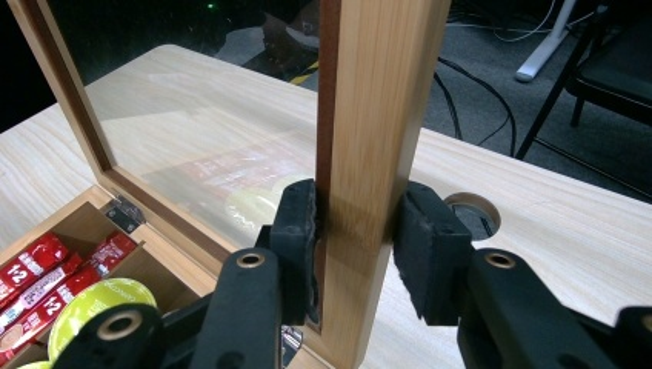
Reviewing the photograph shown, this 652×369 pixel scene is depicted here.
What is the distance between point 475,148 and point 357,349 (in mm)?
268

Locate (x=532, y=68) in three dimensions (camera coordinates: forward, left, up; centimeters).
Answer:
(142.6, -89.2, 49.8)

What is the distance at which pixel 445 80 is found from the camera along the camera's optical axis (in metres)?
1.487

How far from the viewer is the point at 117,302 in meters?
0.186

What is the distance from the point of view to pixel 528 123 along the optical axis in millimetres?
1268

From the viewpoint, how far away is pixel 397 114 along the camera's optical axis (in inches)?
2.83

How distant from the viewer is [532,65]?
56.77 inches

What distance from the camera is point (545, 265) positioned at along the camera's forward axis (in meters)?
0.253

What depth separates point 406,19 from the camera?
6.3 centimetres

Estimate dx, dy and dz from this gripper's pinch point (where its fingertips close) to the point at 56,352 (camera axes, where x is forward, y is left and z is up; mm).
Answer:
(59, 148, -81)

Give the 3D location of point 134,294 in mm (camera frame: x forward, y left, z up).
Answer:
(189, 109, -63)

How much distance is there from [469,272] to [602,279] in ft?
0.814

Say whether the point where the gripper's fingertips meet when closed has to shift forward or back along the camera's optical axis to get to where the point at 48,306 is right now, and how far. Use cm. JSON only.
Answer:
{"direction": "forward", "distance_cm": 7.9}

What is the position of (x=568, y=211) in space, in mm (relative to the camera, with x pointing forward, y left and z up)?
(280, -205, -23)

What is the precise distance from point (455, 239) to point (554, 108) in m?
1.548

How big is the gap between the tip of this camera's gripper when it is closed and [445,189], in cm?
22.1

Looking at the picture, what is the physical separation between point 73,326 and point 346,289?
16.2cm

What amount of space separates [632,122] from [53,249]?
1669 millimetres

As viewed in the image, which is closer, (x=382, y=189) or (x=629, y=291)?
(x=382, y=189)

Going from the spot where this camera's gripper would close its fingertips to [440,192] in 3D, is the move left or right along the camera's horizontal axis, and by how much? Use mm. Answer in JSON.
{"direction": "right", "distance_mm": 97}

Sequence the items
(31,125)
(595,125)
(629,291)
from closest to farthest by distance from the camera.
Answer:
(629,291), (31,125), (595,125)

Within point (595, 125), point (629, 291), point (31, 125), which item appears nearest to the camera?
point (629, 291)

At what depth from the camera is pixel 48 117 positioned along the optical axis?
45.2 centimetres

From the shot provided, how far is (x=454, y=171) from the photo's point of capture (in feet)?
1.052

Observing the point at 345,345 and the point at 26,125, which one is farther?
the point at 26,125

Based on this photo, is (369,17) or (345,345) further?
(345,345)
